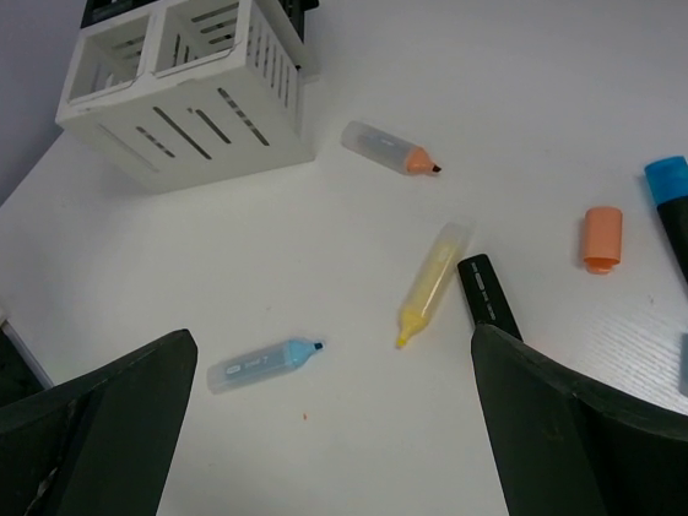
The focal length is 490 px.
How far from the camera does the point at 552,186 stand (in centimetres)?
36.9

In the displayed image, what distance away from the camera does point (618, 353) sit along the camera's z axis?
0.308m

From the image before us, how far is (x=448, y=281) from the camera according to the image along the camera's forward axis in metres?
0.365

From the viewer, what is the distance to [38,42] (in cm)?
59.5

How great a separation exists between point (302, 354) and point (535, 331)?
0.568 ft

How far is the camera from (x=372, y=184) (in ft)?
1.408

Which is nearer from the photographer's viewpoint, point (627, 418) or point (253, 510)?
point (627, 418)

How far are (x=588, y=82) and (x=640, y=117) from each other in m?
0.052

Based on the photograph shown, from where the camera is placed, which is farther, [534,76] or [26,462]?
[534,76]

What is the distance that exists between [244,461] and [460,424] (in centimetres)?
16.8

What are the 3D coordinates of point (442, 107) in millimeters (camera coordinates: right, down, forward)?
(87, -134, 435)

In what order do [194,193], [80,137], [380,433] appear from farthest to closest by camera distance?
[194,193], [80,137], [380,433]

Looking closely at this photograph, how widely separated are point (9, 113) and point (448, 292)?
1.928ft

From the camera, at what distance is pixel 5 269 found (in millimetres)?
567

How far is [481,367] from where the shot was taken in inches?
5.46

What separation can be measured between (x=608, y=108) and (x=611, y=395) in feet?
1.180

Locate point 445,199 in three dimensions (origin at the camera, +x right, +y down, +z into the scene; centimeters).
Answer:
(8.3, -4.8, 39.8)

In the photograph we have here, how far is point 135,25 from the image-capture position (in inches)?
17.14

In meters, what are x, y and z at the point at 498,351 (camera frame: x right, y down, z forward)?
(0.040, 0.024, 0.124)

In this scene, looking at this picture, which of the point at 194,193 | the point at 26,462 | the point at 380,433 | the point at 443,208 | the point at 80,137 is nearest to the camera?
the point at 26,462

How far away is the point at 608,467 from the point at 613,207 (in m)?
0.324

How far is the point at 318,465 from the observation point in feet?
1.141

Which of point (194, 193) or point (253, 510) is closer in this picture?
point (253, 510)
